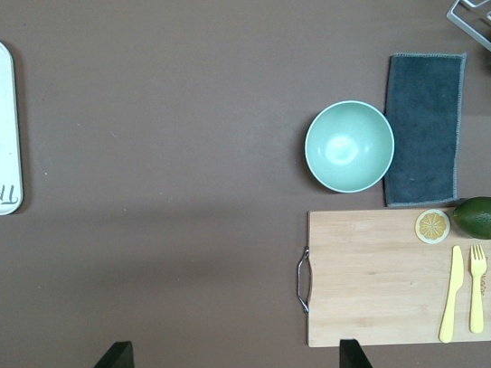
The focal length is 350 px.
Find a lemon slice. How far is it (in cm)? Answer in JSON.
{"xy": [432, 223], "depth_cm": 57.3}
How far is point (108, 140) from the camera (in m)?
0.55
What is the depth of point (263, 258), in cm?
58.5
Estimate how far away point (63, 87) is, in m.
0.54
